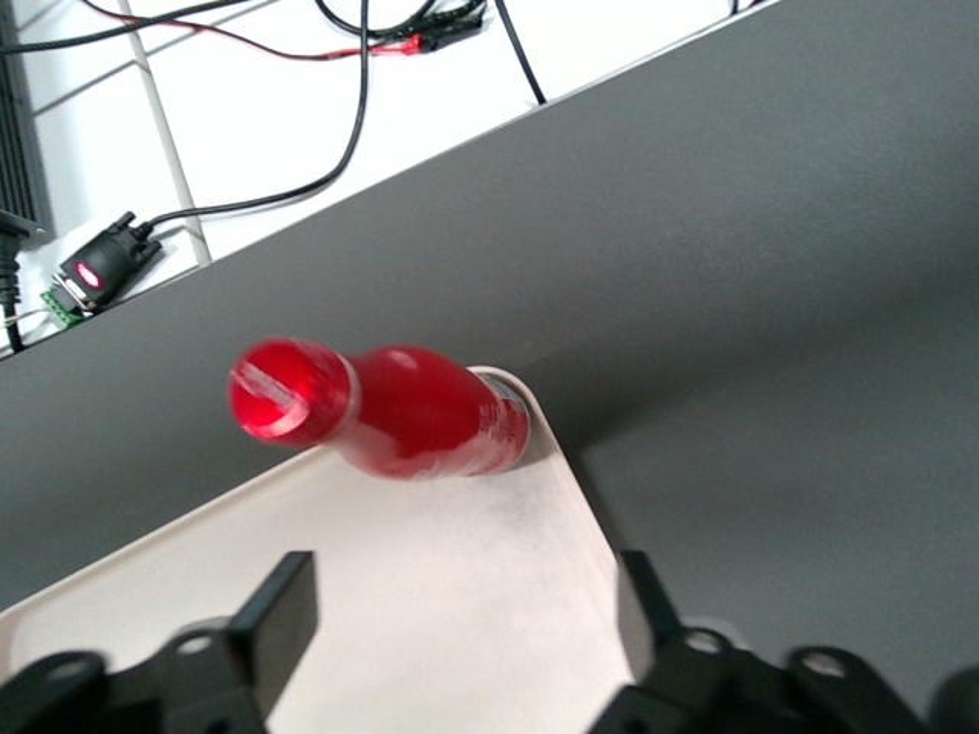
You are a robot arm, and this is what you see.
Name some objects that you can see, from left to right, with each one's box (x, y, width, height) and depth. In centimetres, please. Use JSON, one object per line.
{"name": "white plastic tray", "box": [0, 388, 630, 346], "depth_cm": 31.3}
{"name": "black cable", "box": [3, 304, 21, 49], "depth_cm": 38.6}
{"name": "black serial connector", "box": [43, 213, 118, 113], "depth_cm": 37.2}
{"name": "red bottle", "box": [229, 338, 300, 141], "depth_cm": 17.5}

